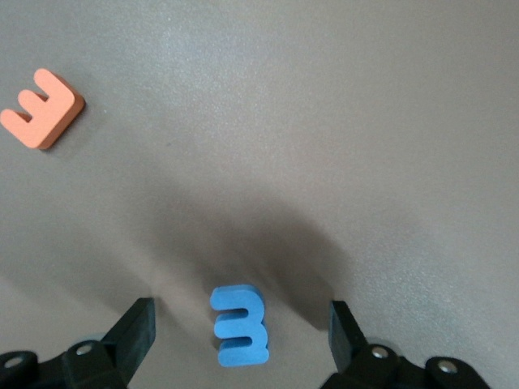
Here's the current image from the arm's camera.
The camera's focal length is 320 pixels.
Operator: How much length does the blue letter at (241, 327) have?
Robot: I'd guess 1.5 in.
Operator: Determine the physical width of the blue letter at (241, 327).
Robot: About 0.9 in across.
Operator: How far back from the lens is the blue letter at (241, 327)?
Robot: I'd estimate 5.7 in.
